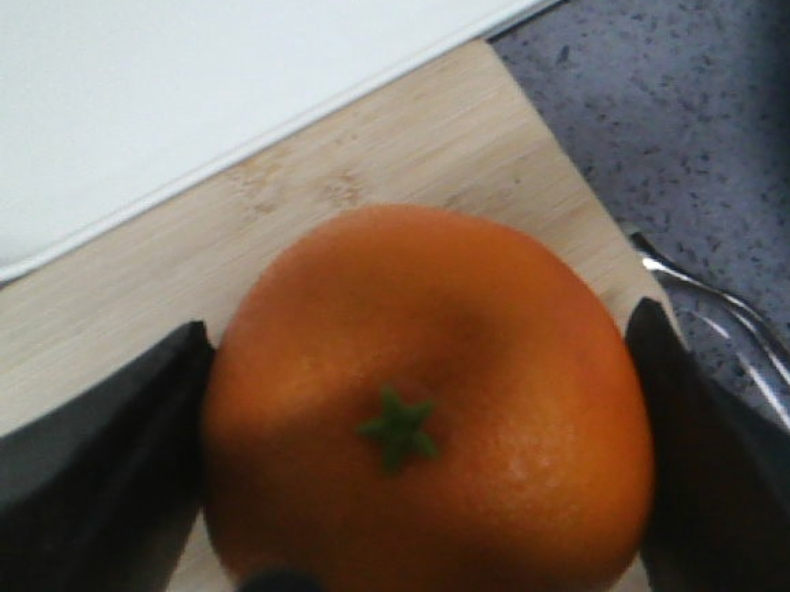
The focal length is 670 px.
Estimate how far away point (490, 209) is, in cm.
16.0
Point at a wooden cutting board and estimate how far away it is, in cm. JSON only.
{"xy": [450, 135], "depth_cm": 16.5}
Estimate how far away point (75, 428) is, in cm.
7.6
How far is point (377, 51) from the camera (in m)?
0.183
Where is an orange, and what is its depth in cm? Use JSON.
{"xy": [438, 313], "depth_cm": 8.8}
